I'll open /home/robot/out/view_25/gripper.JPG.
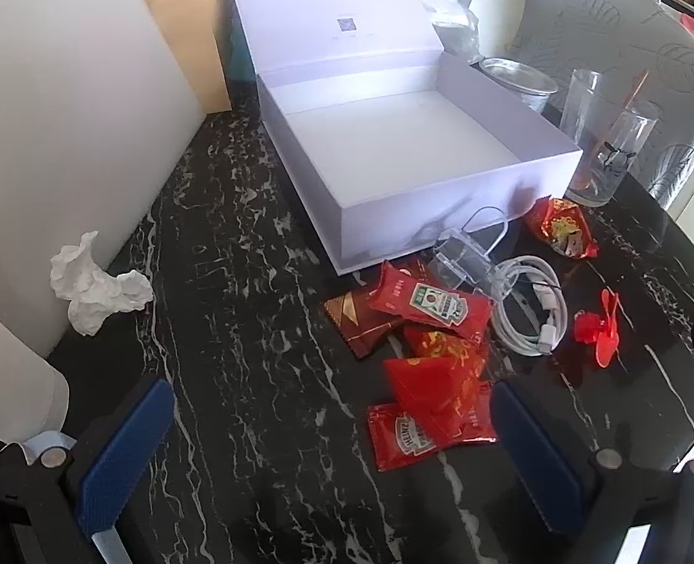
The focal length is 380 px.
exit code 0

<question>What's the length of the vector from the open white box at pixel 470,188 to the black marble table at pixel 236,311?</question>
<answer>Roughly 17.3 cm.</answer>
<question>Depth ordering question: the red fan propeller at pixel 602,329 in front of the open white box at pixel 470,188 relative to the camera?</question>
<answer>Yes</answer>
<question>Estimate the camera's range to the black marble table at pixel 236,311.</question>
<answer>Approximately 23.6 cm.</answer>
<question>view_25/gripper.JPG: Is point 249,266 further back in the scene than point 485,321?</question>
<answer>Yes</answer>
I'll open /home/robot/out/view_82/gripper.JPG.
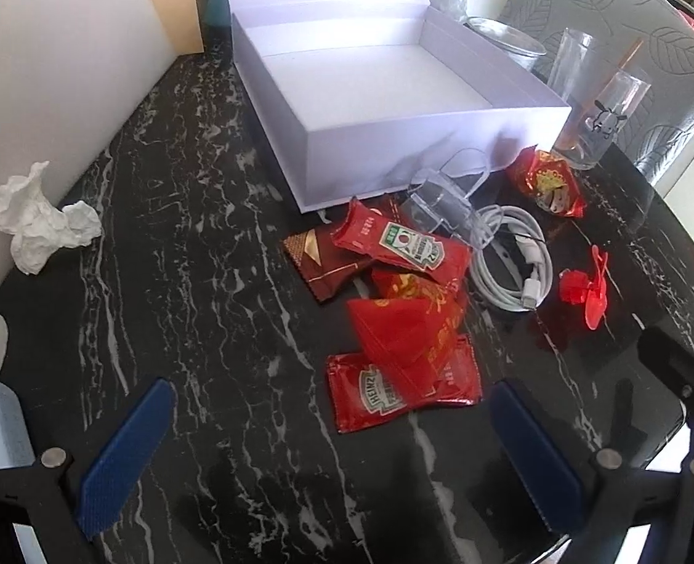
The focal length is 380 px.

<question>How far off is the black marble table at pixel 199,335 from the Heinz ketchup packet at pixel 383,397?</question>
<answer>Looks like 9.4 cm.</answer>
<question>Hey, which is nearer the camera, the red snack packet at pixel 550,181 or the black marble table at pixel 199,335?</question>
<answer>The black marble table is closer to the camera.</answer>
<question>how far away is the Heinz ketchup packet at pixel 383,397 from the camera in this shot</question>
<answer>About 16.2 cm.</answer>
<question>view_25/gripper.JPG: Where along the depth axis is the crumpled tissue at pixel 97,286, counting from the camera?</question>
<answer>About 20.9 cm.</answer>
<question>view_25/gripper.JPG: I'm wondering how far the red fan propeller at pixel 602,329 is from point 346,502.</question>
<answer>About 18.2 cm.</answer>
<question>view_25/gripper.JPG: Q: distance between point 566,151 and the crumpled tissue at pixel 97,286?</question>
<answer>~37.9 cm</answer>
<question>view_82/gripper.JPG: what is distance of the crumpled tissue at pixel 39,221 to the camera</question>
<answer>The camera is 16.8 cm from the crumpled tissue at pixel 39,221.</answer>
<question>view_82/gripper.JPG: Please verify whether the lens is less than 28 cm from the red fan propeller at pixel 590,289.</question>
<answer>Yes</answer>
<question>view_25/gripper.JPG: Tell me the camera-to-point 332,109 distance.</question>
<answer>Its depth is about 37.9 cm.</answer>
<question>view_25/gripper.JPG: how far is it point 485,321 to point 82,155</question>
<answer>It comes to 29.5 cm.</answer>
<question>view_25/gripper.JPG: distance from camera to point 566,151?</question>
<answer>About 27.6 cm.</answer>
